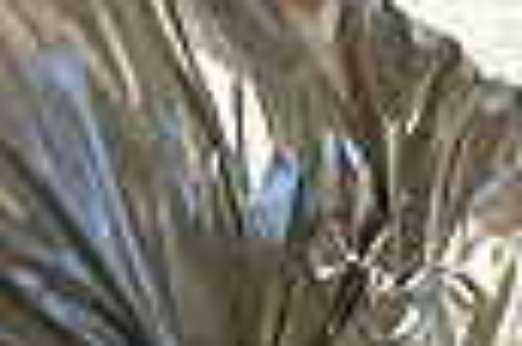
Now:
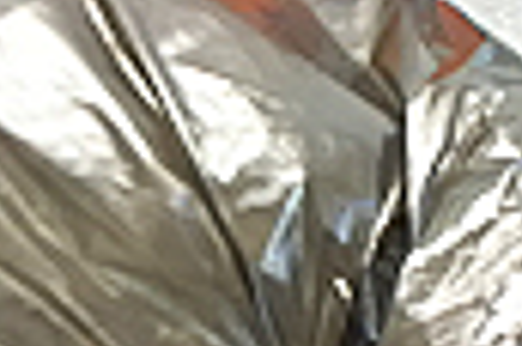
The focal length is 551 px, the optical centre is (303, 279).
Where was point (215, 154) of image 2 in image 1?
out of view
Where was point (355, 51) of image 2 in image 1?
out of view
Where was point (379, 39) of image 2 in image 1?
out of view
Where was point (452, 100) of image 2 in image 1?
out of view
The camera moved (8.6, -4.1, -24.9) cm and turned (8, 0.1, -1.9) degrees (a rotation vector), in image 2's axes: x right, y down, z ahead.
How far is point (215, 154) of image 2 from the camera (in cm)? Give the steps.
Match in image 1: out of view, so can't triangulate
Depth by eye ≈ 11.5 cm
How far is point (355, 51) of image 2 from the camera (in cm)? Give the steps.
Match in image 1: out of view, so can't triangulate
Depth by eye ≈ 12.6 cm
